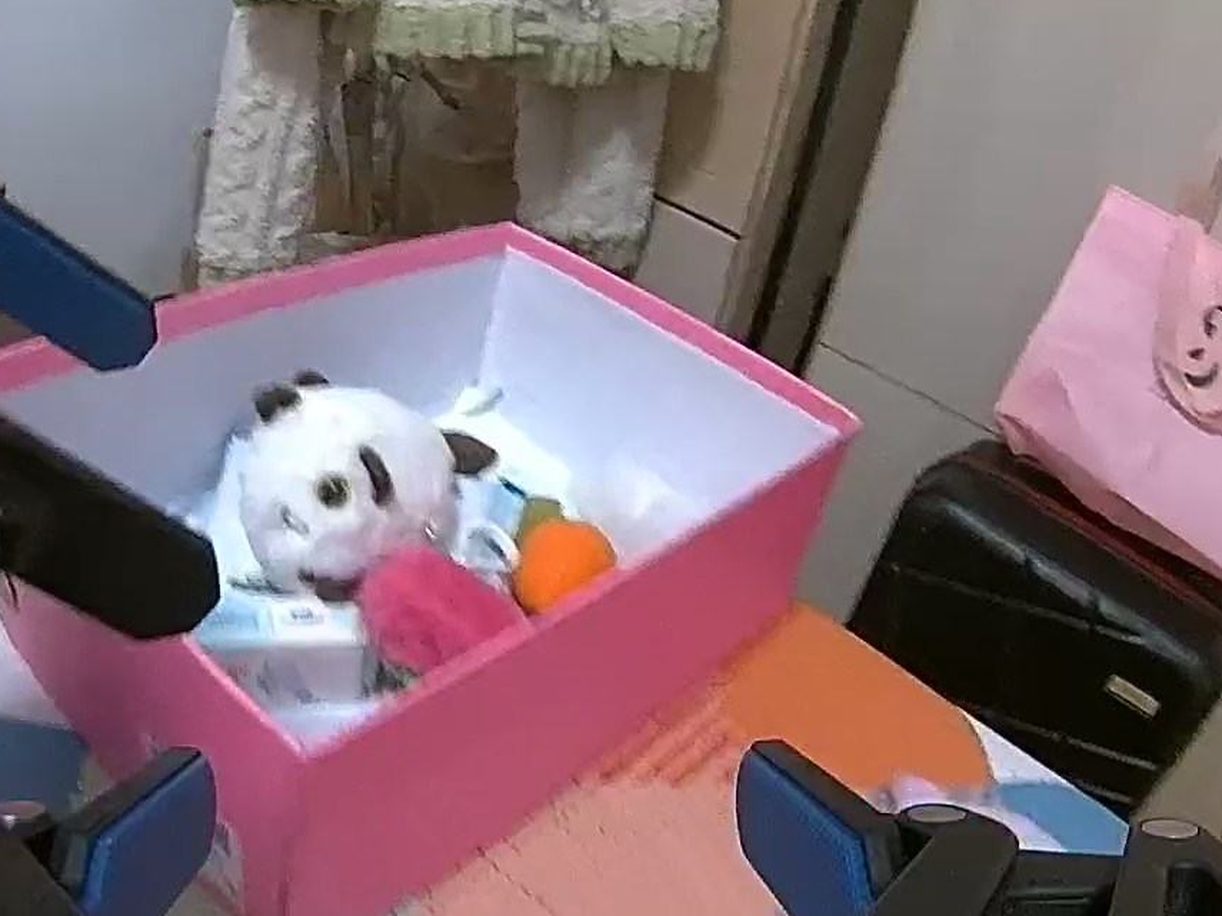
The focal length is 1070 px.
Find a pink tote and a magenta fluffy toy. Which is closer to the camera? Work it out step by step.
Pink tote: at (1189, 392), depth: about 76.8 cm
Magenta fluffy toy: at (432, 606), depth: about 34.4 cm
Depths: 34.4 < 76.8
Closer to the camera: magenta fluffy toy
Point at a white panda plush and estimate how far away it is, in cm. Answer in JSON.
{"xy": [346, 478], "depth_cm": 35.9}
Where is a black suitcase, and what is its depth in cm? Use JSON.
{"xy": [1046, 606], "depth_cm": 82.5}
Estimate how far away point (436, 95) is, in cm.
146.0
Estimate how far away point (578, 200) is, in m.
1.306
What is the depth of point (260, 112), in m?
1.009
